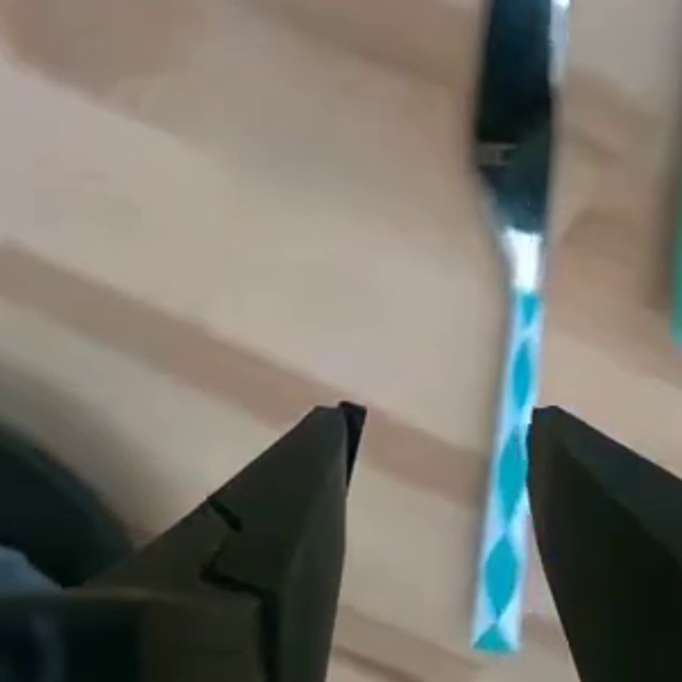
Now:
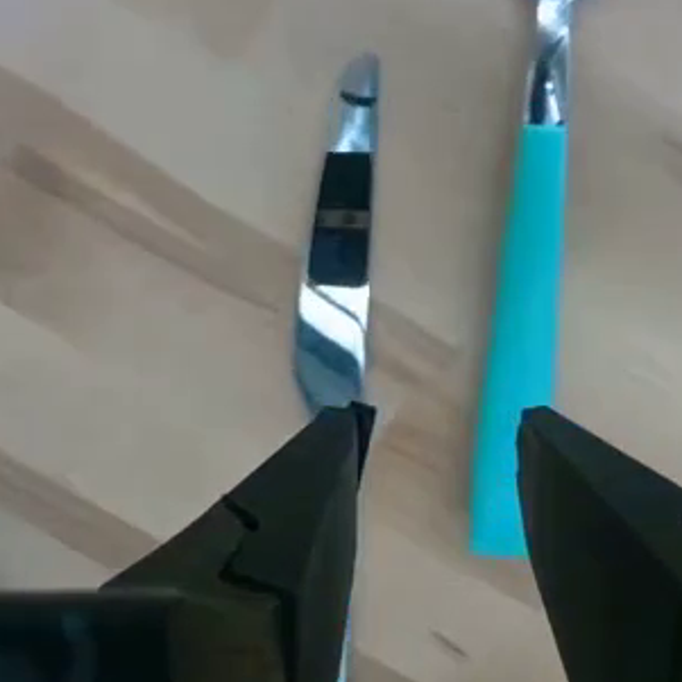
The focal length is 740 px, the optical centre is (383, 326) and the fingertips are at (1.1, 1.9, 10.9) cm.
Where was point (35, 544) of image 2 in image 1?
[184, 405]
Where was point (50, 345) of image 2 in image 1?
[183, 160]
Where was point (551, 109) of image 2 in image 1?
out of view
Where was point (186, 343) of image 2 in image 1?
[345, 141]
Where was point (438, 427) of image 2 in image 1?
[634, 213]
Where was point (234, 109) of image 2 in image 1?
out of view
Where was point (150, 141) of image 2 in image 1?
out of view
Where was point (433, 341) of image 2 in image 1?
[635, 108]
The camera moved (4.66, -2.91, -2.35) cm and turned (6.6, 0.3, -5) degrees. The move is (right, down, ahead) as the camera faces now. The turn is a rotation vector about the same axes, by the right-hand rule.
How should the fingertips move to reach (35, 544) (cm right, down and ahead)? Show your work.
Same point in image 1: (184, 405)
Lens distortion: small
Corrected for the turn = (184, 405) rotated by (-6.6, -0.3, 5) degrees = (166, 474)
Shift in x = 166 − 35 = 131 px
Pixels from centre = 166 − 383 = -217 px
Depth = (focal length × move right − pixels from centre × move ahead) / shift = (740 × 4.66 − (-217) × (-2.35)) / 131 = (3448.4 − 509.95) / 131 = 2938.45 / 131 = 22.4 cm
Right of the camera = (x − centre x) × depth / focal length = (35 − 383) × 22.4 / 740 = -10.5 cm
Down from the camera = (y − centre y) × depth / focal length = (544 − 326) × 22.4 / 740 = 6.6 cm
Offset = (right, down, depth) − fingertips = (-10.5, 6.6, 22.4) − (1.1, 1.9, 10.9) = (-11.6, 4.7, 11.5) cm
Between the fingers? no
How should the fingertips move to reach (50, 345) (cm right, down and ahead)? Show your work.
Same point in image 1: (183, 160)
Lens distortion: small
Corrected for the turn = (183, 160) rotated by (-6.6, -0.3, 5) degrees = (194, 231)
Shift in x = 194 − 50 = 144 px
Pixels from centre = 194 − 383 = -189 px
Depth = (focal length × move right − pixels from centre × move ahead) / shift = (740 × 4.66 − (-189) × (-2.35)) / 144 = (3448.4 − 444.15) / 144 = 3004.25 / 144 = 20.9 cm
Right of the camera = (x − centre x) × depth / focal length = (50 − 383) × 20.9 / 740 = -9.4 cm
Down from the camera = (y − centre y) × depth / focal length = (345 − 326) × 20.9 / 740 = 0.5 cm
Offset = (right, down, depth) − fingertips = (-9.4, 0.5, 20.9) − (1.1, 1.9, 10.9) = (-10.5, -1.4, 10.0) cm
Between the fingers? no
